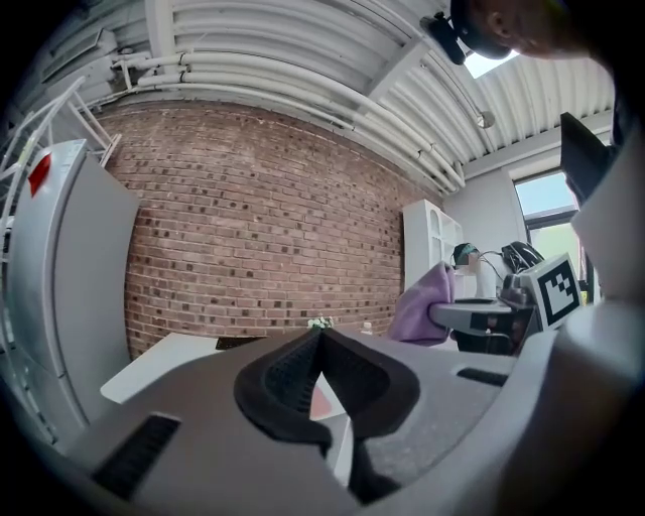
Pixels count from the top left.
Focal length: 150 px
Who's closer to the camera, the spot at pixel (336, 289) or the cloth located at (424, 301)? The cloth located at (424, 301).
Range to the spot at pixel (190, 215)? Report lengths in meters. 0.737 m.
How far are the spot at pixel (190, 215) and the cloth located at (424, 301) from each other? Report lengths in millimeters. 1130 mm.
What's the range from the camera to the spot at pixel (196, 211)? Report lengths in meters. 0.752 m.
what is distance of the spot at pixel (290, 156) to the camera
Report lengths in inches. 41.4 in.
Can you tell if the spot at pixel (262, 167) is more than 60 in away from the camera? No.
